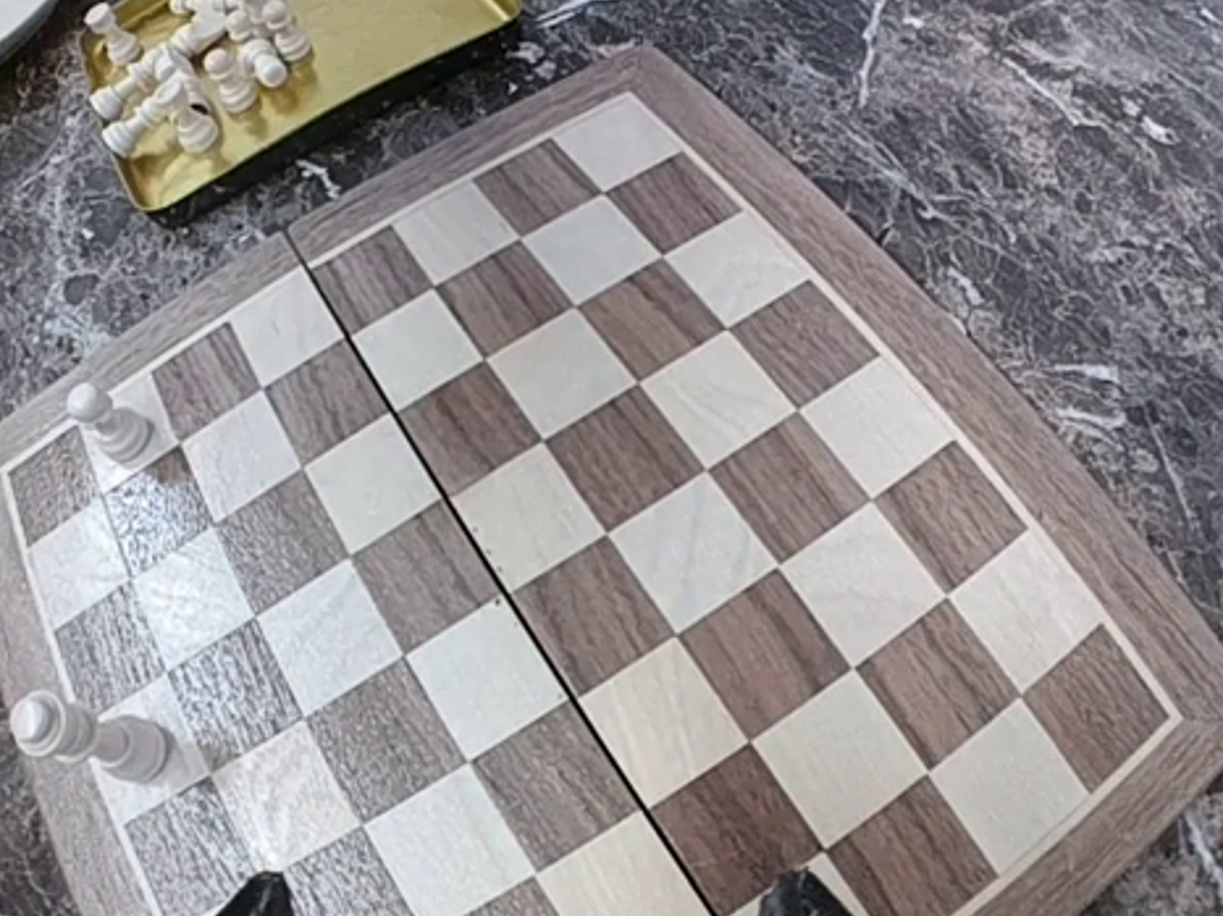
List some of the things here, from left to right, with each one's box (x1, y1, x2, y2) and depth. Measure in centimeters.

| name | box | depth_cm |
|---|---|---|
| white chess piece | [10, 690, 173, 785] | 20.0 |
| white chess piece | [66, 383, 152, 465] | 24.5 |
| white chess piece | [84, 3, 142, 66] | 37.2 |
| white chess piece | [89, 52, 160, 121] | 34.6 |
| white chess piece | [102, 92, 168, 157] | 33.2 |
| white chess piece | [165, 13, 226, 58] | 36.2 |
| white chess piece | [171, 94, 220, 155] | 32.9 |
| white chess piece | [205, 50, 260, 115] | 33.9 |
| white chess piece | [239, 37, 289, 89] | 33.6 |
| white chess piece | [260, 0, 312, 63] | 34.3 |

